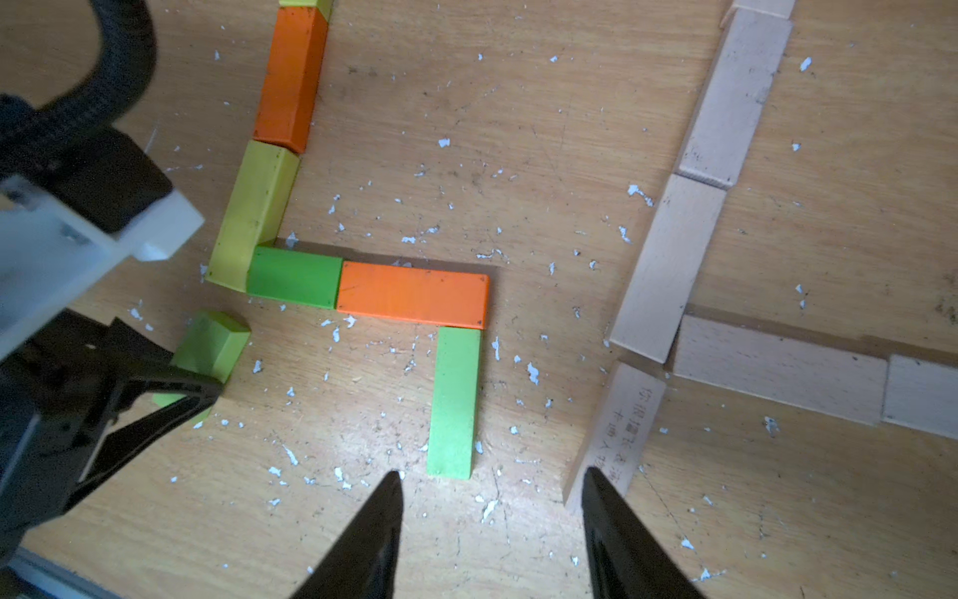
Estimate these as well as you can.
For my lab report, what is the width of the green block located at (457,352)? 2.4 cm.
